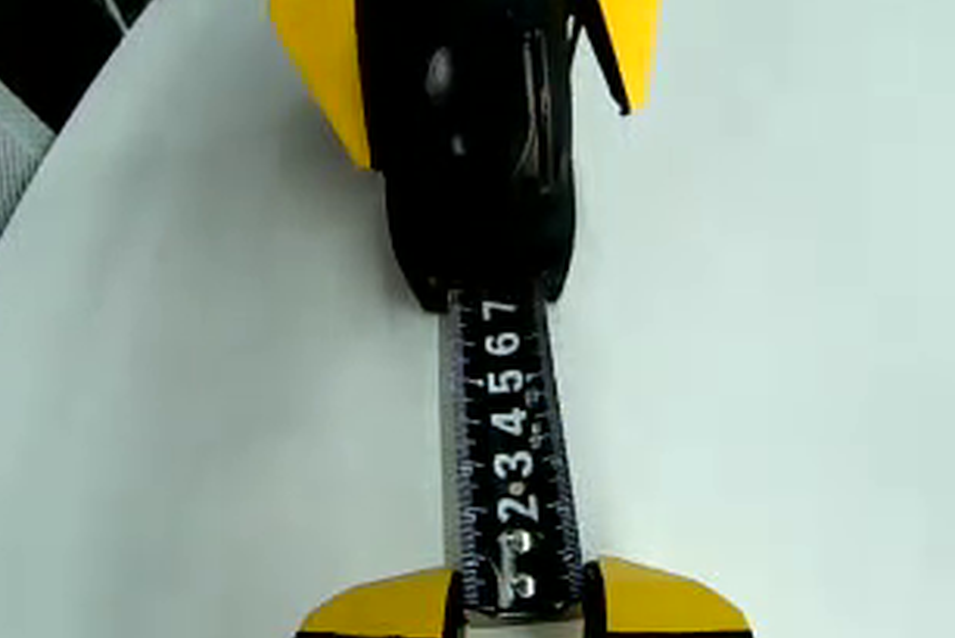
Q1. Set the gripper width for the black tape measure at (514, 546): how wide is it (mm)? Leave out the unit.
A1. 21

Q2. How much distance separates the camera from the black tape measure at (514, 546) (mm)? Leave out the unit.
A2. 111

